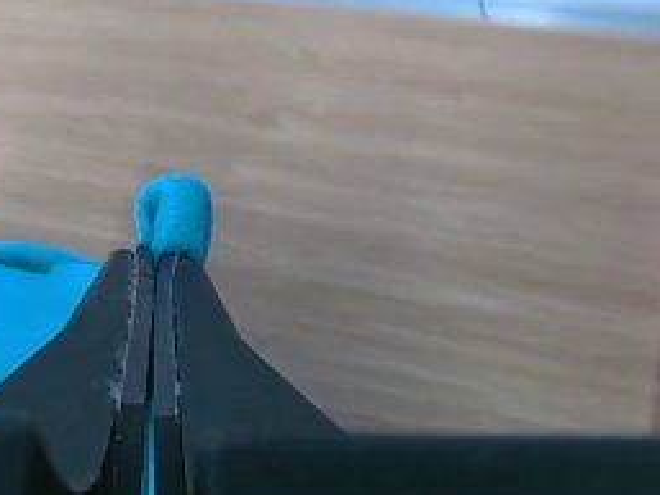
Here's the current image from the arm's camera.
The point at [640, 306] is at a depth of 36.7 centimeters.
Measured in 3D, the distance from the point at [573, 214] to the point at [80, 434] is 31.7 centimeters.
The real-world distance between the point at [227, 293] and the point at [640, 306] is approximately 14.6 centimeters.
